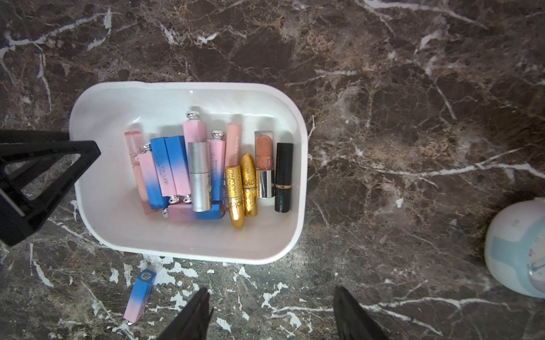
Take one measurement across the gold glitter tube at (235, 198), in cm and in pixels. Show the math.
True size ≈ 7.3 cm
Opposite edges: (231, 165), (239, 228)
Apparent size = sqrt((239 - 231)^2 + (228 - 165)^2) = 64 px
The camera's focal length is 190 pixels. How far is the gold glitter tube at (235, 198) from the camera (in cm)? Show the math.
Distance from the camera = focal length * true size / apparent size = 190 * 7.3 / 64 = 21.7 cm
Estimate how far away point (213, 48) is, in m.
0.234
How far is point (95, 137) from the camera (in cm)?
21.7
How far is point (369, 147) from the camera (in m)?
0.231
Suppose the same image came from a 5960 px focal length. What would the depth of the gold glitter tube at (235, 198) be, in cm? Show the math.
Distance from the camera = focal length * true size / apparent size = 5960 * 7.3 / 64 = 679.8 cm
